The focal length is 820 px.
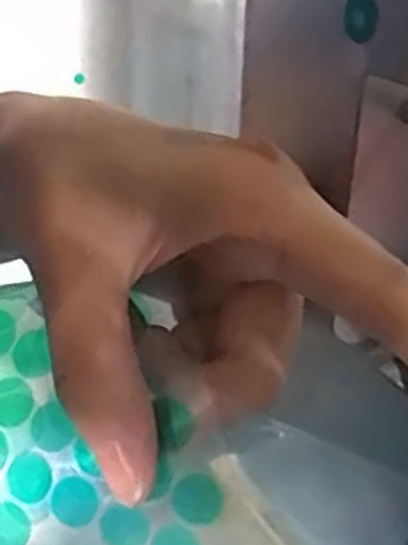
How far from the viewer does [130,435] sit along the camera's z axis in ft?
0.594

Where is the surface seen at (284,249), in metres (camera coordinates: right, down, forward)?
(0.018, -0.005, 0.186)

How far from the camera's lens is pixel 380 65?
7.15 inches

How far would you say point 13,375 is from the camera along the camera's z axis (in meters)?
0.203

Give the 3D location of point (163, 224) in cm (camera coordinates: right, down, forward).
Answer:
(-1.0, -1.1, 19.2)

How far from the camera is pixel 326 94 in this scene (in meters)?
0.203

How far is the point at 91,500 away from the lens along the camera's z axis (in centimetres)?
19.5

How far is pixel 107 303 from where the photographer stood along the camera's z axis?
0.614 feet

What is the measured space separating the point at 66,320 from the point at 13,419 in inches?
1.29

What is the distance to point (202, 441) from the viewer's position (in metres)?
0.190

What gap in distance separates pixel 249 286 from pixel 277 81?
5.8cm

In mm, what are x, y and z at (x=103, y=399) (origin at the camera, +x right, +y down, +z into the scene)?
(-22, 27, 181)

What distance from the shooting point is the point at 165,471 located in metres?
0.192

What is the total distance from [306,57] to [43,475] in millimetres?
121

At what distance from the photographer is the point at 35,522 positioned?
0.645 feet
